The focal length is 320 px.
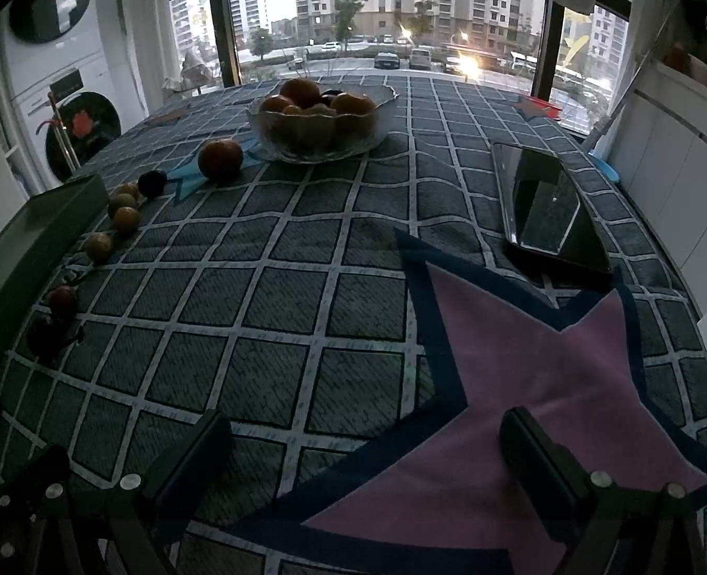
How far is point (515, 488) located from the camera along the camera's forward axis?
0.085m

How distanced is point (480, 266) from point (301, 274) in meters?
0.089

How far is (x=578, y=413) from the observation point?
0.326 feet

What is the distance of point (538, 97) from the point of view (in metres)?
1.294

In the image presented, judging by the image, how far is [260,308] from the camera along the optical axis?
0.145 metres

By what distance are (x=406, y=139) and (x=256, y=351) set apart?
213 mm

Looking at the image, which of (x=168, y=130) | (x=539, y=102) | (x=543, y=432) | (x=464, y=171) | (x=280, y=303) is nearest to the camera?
(x=543, y=432)

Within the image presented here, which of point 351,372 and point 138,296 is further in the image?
point 138,296

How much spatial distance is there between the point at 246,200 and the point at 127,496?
0.195m

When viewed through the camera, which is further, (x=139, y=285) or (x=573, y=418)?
(x=139, y=285)

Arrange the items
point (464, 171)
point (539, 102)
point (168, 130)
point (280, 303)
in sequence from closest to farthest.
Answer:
point (280, 303) < point (464, 171) < point (168, 130) < point (539, 102)

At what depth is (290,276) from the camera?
15.8cm

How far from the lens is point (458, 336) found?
13.0 centimetres

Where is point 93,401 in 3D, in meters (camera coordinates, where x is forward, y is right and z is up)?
(0.113, -0.131, -0.052)

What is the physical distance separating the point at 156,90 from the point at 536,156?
74.43 inches

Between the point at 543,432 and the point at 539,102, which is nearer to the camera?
the point at 543,432

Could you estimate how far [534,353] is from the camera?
0.119 m

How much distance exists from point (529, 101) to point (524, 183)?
35.7 cm

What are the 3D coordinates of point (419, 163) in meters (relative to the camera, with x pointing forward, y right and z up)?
(0.220, 0.048, 0.092)

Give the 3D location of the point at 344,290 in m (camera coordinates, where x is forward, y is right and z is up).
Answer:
(0.150, -0.004, -0.002)

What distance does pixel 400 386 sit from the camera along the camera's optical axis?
0.382ft

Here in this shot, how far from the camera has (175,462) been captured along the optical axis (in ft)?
0.229

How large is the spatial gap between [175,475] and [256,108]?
271 millimetres
